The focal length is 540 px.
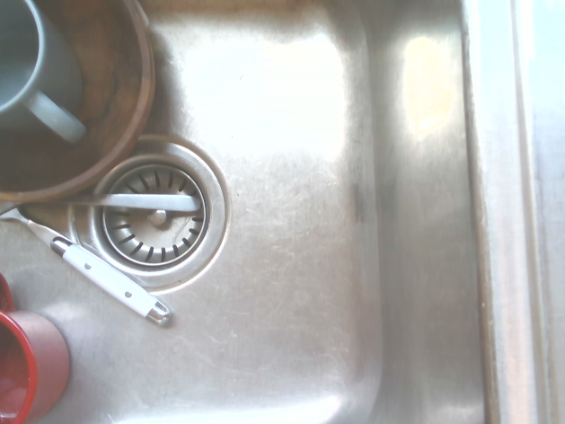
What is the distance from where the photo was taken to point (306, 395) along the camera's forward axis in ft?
1.305

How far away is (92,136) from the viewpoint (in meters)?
0.390

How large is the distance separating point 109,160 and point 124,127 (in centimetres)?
4.3

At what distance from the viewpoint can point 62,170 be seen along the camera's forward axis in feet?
1.264

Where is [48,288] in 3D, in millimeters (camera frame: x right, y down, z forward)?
(-170, 56, 399)

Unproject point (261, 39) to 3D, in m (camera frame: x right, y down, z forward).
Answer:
(-0.015, -0.128, 0.406)

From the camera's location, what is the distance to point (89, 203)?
1.320ft

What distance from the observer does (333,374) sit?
398 mm

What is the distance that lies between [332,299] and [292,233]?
5.7 cm

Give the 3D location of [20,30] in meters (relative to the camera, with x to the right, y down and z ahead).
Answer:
(-0.170, -0.118, 0.358)

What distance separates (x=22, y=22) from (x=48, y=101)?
6.5cm

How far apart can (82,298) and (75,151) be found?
0.350 feet

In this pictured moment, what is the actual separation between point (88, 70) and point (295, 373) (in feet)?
0.868

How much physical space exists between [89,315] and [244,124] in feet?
0.589

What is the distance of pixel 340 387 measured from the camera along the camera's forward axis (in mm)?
398

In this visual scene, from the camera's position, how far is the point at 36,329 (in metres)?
0.374

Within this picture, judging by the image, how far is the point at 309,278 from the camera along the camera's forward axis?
1.313 ft

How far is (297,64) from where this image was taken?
0.405 metres
